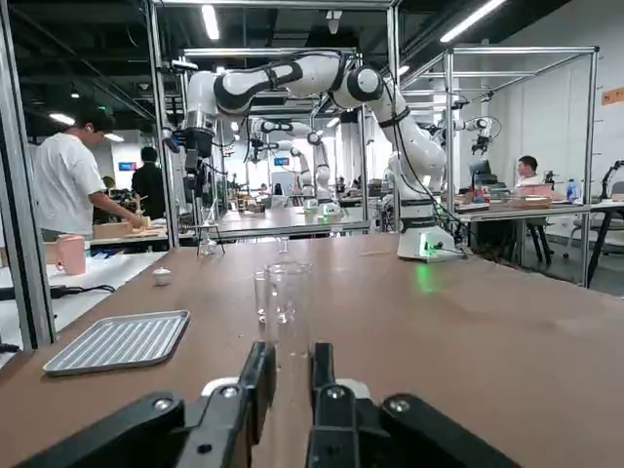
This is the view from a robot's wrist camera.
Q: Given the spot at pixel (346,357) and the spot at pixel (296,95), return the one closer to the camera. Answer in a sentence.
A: The spot at pixel (346,357) sits closer.
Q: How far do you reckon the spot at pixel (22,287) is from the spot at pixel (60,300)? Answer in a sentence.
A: The distance is about 0.439 m.
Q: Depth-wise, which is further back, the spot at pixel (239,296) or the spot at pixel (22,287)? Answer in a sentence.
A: It's the spot at pixel (239,296).
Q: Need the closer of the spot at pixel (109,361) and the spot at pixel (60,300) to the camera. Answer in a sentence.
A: It looks like the spot at pixel (109,361) is nearer.
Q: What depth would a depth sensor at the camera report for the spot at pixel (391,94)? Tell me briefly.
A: Estimated at 1.107 m.
